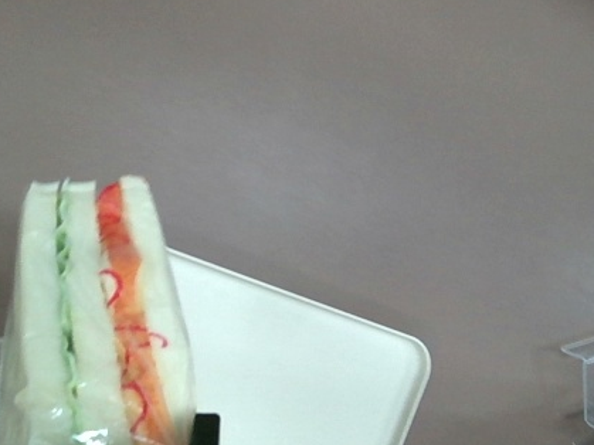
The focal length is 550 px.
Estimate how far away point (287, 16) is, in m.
0.492
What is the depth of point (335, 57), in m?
0.508
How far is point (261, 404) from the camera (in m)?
0.513
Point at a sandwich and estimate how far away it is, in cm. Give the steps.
Location: (92, 372)
Edges: (5, 337), (183, 324)
Apparent size = sqrt((183 - 5)^2 + (337 - 324)^2) = 178 px
True size: about 5.0 cm
Distance from the camera = focal length * true size / apparent size = 550 * 5.0 / 178 = 15.4 cm
